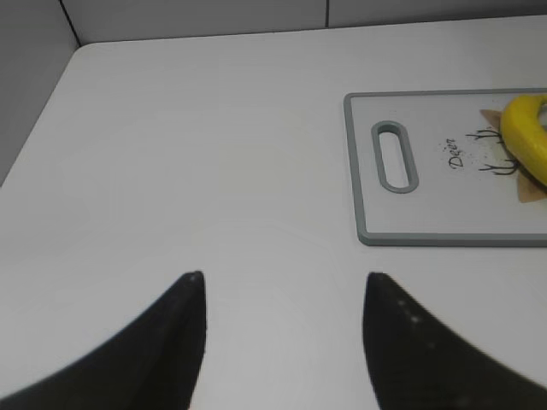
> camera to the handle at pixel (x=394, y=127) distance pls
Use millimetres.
about 497 mm
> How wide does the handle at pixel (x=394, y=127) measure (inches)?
about 1.6 in
